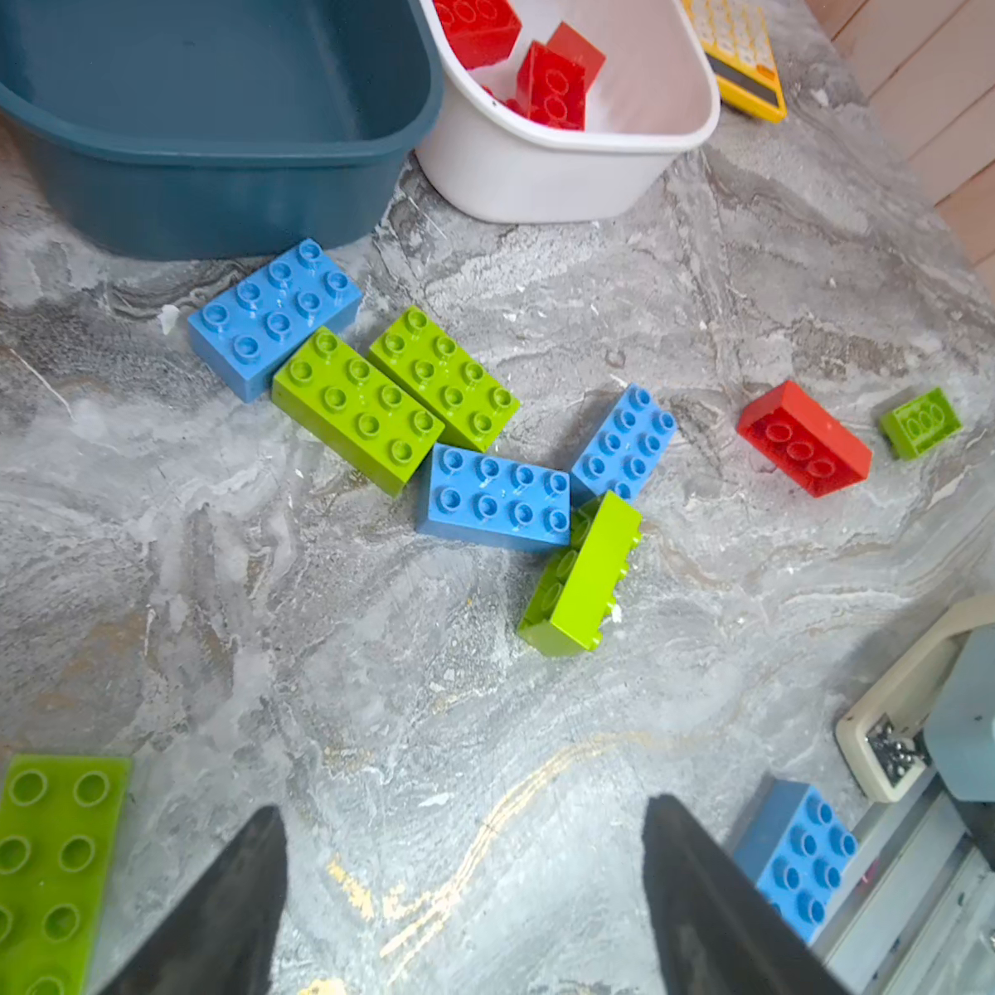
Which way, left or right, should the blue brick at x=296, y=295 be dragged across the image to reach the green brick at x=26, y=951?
left
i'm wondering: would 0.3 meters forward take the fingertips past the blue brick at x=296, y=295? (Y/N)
Y
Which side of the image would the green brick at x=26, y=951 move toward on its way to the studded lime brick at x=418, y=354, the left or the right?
right
